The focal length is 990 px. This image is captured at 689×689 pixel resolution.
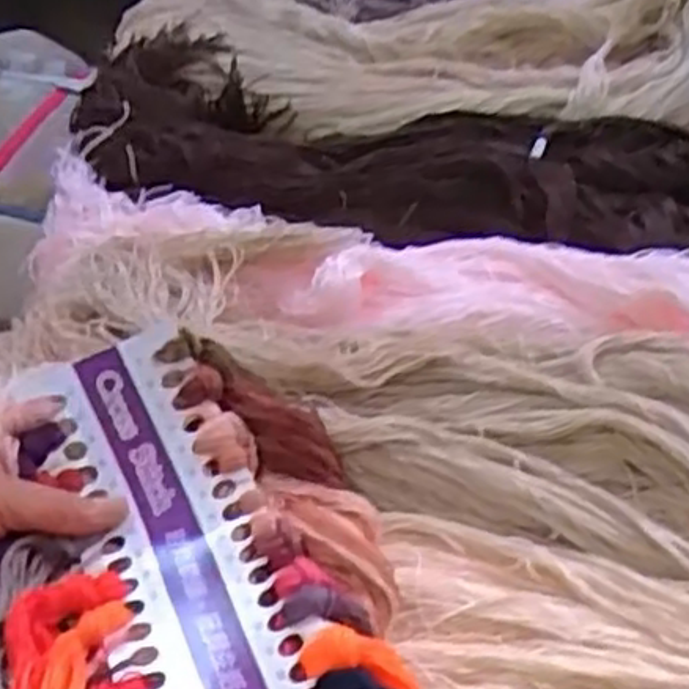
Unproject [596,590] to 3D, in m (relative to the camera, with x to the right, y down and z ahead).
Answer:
(0.114, 0.111, 0.437)

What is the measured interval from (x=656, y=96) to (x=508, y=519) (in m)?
0.377

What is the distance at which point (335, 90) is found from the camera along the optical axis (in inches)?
27.24

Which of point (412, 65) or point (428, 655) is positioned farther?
point (412, 65)

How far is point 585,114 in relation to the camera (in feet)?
2.231

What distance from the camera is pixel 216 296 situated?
0.544 meters

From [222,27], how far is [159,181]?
14.8 centimetres

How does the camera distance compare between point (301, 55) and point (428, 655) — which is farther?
point (301, 55)

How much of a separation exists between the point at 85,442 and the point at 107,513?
0.039 metres

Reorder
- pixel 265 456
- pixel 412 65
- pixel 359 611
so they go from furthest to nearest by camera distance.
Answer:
pixel 412 65
pixel 265 456
pixel 359 611

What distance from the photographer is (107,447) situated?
478 mm

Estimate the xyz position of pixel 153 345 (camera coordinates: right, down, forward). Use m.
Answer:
(-0.095, 0.001, 0.498)

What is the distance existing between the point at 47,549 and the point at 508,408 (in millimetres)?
229

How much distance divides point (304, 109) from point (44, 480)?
340 mm

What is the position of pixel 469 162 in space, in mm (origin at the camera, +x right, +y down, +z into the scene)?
(82, -119, 647)

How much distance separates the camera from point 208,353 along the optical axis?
0.499m

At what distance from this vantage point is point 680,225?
60.9 cm

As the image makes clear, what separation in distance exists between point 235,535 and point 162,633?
0.053 meters

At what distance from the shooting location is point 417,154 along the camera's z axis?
0.652 m

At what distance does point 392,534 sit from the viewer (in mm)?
457

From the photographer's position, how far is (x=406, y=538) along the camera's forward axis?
1.498 ft

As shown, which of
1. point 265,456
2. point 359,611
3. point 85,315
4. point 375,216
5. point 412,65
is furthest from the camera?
point 412,65

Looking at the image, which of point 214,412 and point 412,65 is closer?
point 214,412
